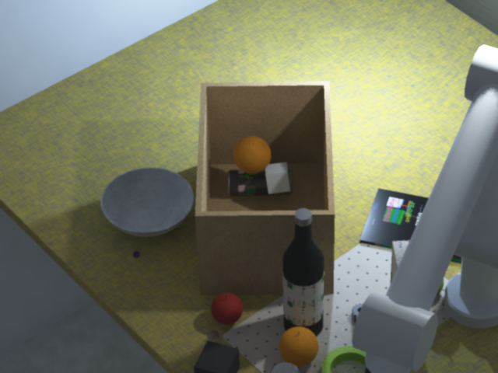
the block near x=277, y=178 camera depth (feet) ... 11
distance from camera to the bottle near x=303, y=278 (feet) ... 10
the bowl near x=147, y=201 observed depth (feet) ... 11
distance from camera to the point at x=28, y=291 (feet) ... 14
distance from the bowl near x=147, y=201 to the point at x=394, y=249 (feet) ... 2
